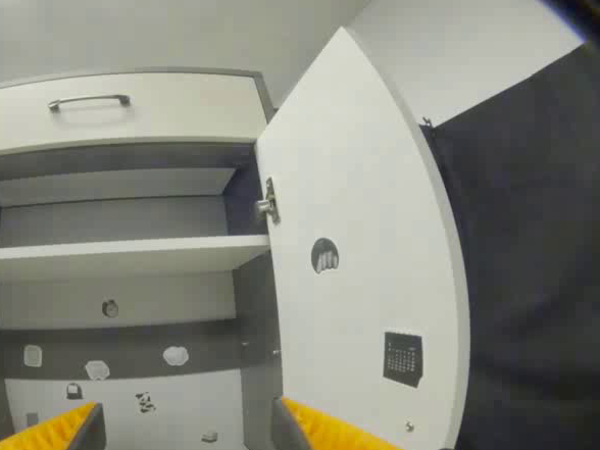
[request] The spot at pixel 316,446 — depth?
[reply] ~9 cm.
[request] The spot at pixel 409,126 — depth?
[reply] ~22 cm.
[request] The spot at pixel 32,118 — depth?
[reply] ~31 cm.
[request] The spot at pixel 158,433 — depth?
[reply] ~45 cm.
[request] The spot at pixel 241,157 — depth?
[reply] ~48 cm.
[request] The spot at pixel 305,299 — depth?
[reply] ~34 cm.
